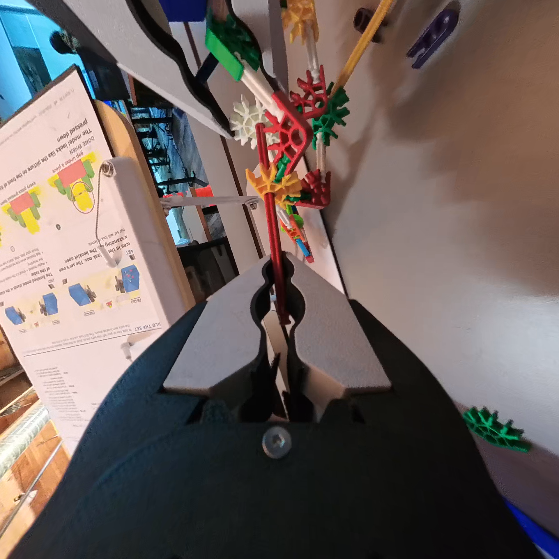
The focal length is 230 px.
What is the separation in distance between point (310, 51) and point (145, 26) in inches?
3.34

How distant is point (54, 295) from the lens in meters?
0.274

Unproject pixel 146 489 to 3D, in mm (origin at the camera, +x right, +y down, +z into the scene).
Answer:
(-24, 38, 43)

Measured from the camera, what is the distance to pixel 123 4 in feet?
0.291

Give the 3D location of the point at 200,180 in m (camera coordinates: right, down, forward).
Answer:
(-1.293, -1.616, 3.822)

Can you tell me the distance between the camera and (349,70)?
13.5 cm

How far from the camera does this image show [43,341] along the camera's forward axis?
11.76 inches

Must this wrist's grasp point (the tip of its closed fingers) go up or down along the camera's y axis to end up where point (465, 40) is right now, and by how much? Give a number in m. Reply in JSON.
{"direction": "up", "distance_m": 0.104}

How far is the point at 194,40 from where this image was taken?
1.242 ft

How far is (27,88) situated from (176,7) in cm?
692.4

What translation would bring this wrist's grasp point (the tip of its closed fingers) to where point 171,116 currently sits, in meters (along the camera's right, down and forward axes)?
(-1.811, -2.719, 3.786)

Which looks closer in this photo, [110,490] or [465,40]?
[110,490]

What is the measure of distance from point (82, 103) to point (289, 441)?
0.297 m

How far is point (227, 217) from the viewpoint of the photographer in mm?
533

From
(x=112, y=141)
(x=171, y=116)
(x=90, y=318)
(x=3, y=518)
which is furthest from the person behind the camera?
(x=171, y=116)

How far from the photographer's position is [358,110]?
178 mm

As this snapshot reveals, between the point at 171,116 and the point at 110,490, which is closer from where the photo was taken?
the point at 110,490

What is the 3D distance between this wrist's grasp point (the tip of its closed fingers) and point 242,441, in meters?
0.114

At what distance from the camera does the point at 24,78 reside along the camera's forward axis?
14.100 ft

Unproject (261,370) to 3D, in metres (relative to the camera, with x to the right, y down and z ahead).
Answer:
(-0.006, 0.028, 0.073)

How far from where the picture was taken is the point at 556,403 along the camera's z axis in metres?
0.132

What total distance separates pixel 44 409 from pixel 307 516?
4.036 metres

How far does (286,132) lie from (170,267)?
0.163 metres

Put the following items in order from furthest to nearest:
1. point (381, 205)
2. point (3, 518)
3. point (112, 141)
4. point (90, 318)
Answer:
point (3, 518)
point (90, 318)
point (112, 141)
point (381, 205)

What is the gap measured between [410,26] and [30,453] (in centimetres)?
516.8

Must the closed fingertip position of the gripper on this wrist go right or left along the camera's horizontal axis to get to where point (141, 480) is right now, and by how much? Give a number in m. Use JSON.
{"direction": "left", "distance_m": 0.026}
